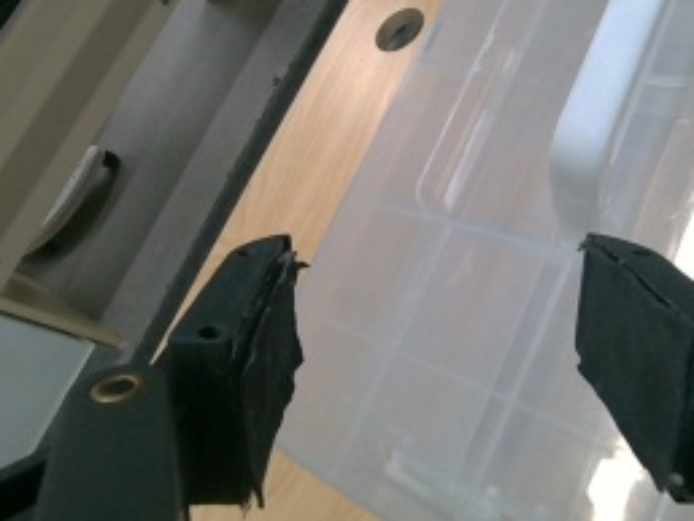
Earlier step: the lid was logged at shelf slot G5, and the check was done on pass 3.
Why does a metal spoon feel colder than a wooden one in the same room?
Metal carries heat away from your hand faster than wood does.

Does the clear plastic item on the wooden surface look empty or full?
It looks empty.

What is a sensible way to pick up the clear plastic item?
Gently, by its whitish handle.

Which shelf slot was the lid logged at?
Slot G5

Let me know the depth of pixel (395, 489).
13.9 inches.

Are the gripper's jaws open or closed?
They are open.

